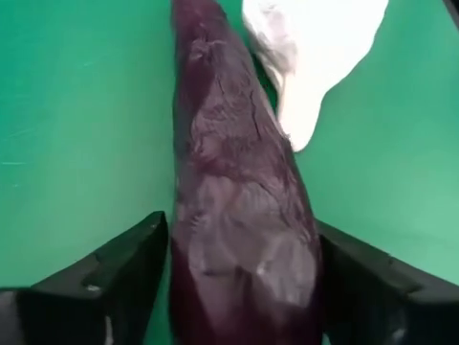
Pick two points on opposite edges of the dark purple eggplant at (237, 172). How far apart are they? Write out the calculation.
True span ≈ 3.4 cm
Opposite edges: (175, 172), (298, 172)
Span in pixels = 298 - 175 = 123 px
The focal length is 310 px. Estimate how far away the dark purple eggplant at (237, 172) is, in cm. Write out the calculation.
Depth = focal length × true span / span in pixels = 310 × 3.4 / 123 = 8.6 cm
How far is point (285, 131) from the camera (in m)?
0.121
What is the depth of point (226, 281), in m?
0.070
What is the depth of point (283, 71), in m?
0.122
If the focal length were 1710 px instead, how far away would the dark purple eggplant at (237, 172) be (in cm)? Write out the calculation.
Depth = focal length × true span / span in pixels = 1710 × 3.4 / 123 = 47.3 cm
